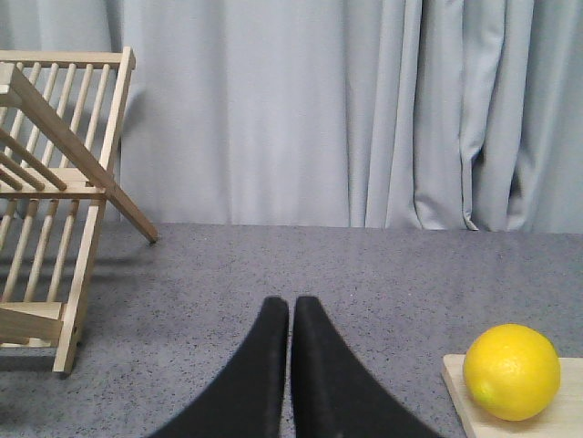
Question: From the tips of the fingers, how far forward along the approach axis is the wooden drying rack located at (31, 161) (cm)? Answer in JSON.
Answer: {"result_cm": 30.0}

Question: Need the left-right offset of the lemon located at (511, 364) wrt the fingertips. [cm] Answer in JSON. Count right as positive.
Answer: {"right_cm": 16.5}

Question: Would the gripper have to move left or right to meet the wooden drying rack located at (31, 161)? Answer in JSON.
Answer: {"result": "left"}

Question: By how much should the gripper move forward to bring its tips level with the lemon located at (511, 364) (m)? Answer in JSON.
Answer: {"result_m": 0.171}

